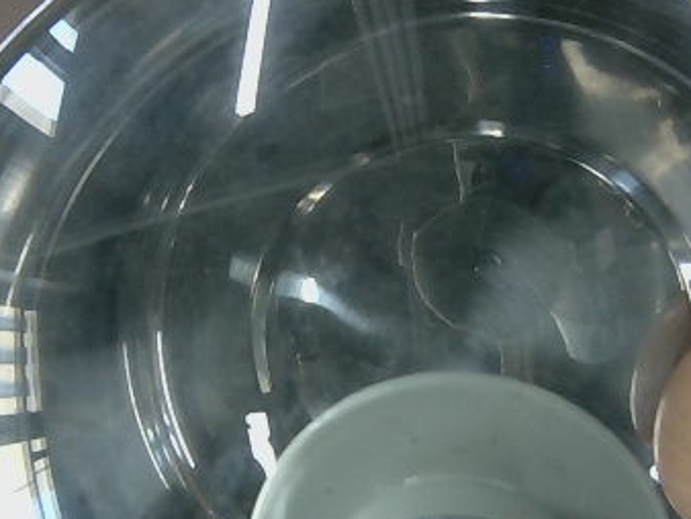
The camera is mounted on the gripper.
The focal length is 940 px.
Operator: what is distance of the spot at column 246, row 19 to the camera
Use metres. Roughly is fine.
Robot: 0.21 metres.
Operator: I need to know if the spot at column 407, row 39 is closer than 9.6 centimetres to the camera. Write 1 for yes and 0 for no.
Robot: 0
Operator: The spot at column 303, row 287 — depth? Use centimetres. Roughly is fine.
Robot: 29 centimetres.
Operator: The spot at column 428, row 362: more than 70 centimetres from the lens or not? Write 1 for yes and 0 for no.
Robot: 0
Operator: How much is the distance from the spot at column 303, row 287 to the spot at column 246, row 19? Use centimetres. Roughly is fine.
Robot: 10 centimetres.
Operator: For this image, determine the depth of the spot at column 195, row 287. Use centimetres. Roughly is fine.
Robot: 27 centimetres.
